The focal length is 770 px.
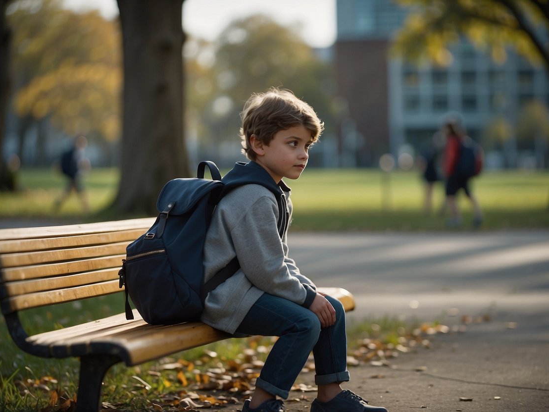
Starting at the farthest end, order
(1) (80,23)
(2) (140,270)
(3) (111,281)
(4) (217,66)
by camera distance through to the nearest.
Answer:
(4) (217,66) > (1) (80,23) > (3) (111,281) > (2) (140,270)

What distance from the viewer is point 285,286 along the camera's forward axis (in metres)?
3.29

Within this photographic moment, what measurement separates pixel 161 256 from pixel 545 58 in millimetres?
17472

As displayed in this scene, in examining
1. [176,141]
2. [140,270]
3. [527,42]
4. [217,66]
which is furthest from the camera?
[217,66]

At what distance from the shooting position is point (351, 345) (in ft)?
17.8

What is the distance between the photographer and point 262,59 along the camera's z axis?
69.3 meters

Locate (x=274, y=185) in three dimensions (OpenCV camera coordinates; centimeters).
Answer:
(0, -9, 332)

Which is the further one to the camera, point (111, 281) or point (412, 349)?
point (412, 349)

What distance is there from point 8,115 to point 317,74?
28.9 m

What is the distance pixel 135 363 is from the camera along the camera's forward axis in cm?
275

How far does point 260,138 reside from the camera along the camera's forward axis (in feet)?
11.3

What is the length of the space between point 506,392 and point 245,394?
140cm

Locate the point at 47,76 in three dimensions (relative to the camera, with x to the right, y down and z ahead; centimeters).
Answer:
(-1121, -641, 3774)

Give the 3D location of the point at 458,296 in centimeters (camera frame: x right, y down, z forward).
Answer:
(178, 88, 745)

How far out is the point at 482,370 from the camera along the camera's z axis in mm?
4618

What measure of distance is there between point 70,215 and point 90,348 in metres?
14.8

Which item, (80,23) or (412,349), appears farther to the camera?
(80,23)

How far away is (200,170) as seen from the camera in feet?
12.1

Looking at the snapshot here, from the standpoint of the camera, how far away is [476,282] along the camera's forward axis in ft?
27.2

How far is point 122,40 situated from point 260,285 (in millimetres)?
11709

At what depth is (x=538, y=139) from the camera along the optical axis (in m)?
72.5

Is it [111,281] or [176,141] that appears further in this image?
[176,141]

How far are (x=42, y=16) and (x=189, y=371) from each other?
37.7 m
